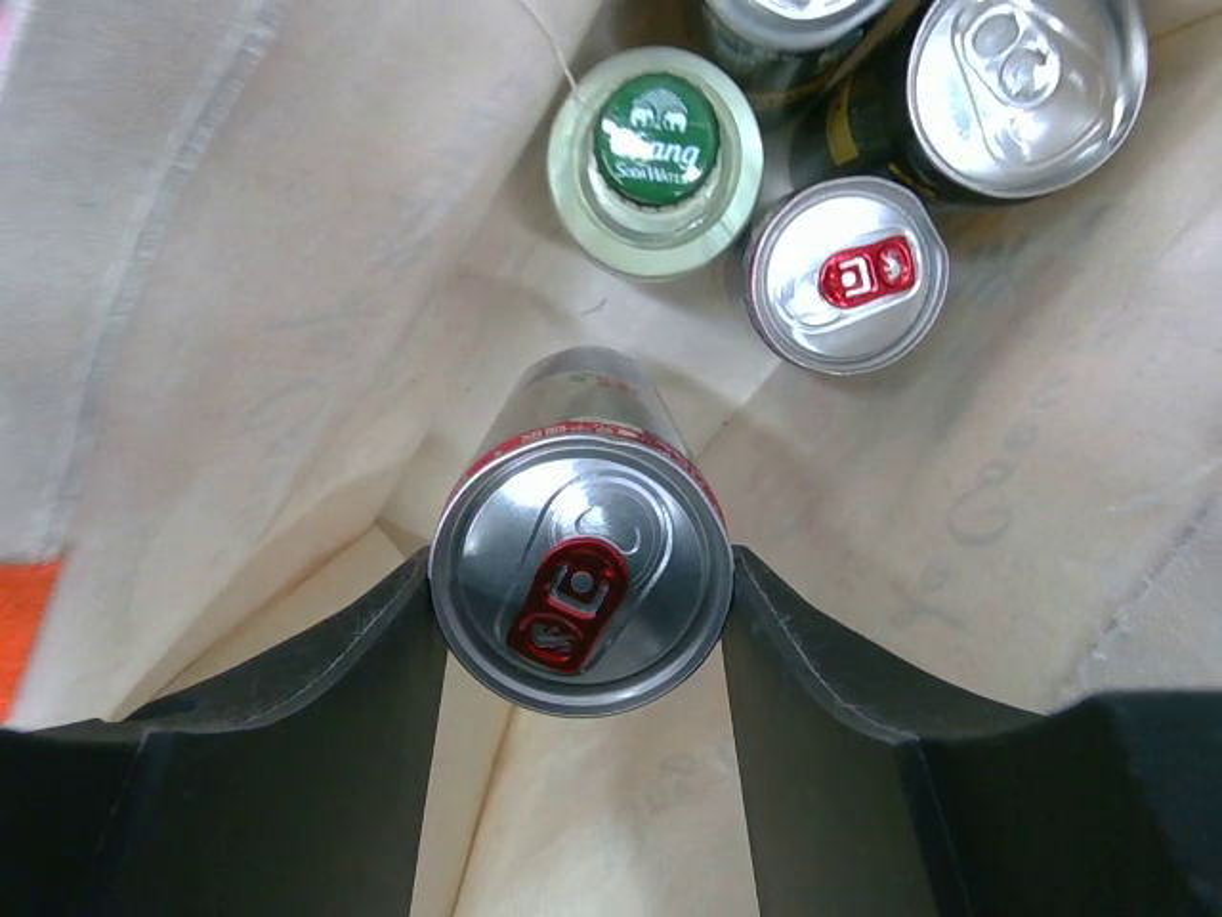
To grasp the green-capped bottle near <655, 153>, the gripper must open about 5.8 centimeters.
